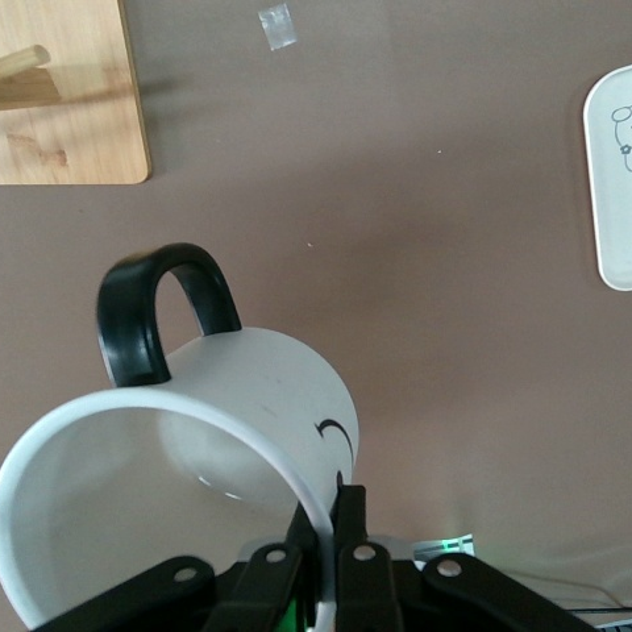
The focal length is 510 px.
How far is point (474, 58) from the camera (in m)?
0.441
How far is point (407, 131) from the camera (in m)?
0.464
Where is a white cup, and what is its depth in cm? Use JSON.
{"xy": [196, 464], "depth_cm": 20.9}
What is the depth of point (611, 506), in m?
0.682
